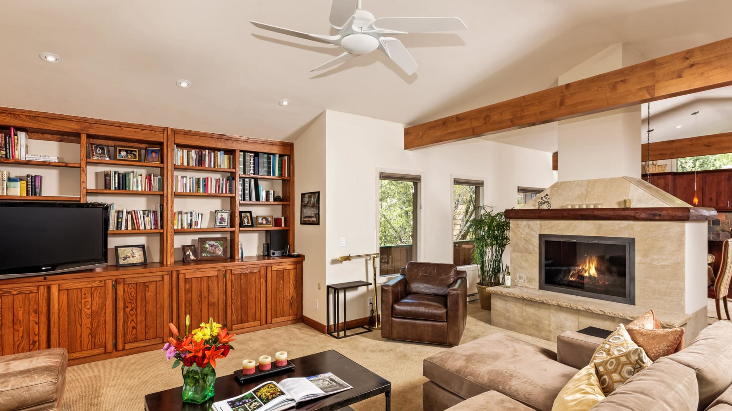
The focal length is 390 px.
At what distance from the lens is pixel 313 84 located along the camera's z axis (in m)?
3.97

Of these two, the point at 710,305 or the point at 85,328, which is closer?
the point at 85,328

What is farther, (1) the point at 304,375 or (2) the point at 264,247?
(2) the point at 264,247

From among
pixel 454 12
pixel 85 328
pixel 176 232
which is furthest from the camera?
pixel 176 232

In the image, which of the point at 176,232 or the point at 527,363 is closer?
the point at 527,363

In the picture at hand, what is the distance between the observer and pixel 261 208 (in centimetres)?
525

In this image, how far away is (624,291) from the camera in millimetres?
3953

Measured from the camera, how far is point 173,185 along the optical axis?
447cm

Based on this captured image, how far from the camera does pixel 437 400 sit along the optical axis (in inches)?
94.0

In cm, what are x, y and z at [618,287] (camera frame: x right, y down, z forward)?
(268, 87, 401)

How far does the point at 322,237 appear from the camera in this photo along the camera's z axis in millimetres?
4606

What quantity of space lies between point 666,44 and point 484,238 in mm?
3001

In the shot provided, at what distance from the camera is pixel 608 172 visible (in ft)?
13.3

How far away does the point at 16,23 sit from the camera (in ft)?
8.99

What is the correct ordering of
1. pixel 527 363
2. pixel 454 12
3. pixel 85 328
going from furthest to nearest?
pixel 85 328, pixel 454 12, pixel 527 363

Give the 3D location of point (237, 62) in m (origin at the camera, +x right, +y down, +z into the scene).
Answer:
(-1.12, -1.25, 3.45)

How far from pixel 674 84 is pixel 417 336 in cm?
309

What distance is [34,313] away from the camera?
355 centimetres

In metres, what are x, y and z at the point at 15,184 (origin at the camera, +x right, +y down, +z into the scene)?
(-3.31, -0.19, 3.77)

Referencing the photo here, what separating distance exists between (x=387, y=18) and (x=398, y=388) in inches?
104

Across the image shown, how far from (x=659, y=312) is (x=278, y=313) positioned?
4.12m

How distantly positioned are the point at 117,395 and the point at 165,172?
2.30 m

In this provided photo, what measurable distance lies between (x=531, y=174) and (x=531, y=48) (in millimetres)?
3945
